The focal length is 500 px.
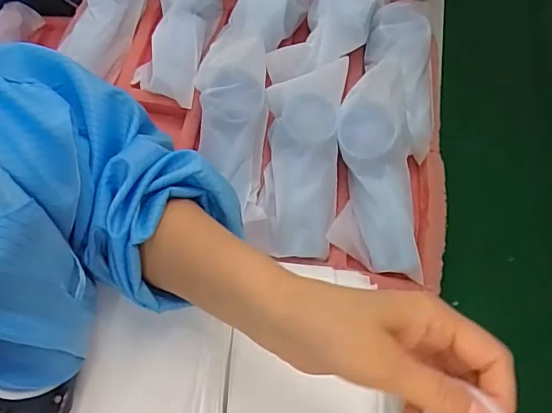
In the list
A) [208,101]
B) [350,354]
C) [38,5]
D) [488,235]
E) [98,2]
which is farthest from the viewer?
[38,5]

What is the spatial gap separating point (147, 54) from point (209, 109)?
0.488 feet

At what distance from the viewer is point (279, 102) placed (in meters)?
0.474

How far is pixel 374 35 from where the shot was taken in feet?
1.786

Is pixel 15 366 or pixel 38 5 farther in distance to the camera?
pixel 38 5

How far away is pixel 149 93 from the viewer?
52.4cm

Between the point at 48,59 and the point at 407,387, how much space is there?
12.28 inches

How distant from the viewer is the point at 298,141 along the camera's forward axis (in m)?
0.470

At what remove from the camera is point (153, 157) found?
0.363m

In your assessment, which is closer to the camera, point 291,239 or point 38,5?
point 291,239

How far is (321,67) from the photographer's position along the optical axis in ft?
1.615

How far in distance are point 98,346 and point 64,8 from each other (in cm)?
83.6

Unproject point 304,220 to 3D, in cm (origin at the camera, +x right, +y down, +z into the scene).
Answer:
(2.6, 1.2, 46.7)

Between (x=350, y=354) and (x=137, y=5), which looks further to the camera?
(x=137, y=5)

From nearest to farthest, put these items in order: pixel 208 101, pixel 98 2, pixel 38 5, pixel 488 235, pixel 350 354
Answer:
1. pixel 350 354
2. pixel 208 101
3. pixel 98 2
4. pixel 488 235
5. pixel 38 5

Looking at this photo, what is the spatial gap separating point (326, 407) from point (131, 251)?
0.188 metres

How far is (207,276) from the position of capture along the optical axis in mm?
321

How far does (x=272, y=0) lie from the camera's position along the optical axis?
52.7cm

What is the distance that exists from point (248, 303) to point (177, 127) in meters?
0.290

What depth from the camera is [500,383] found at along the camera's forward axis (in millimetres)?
272

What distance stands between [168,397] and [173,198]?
0.161m

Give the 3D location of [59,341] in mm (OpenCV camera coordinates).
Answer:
(-132, 83, 300)

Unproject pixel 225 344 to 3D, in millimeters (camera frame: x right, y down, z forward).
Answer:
(-42, 113, 419)
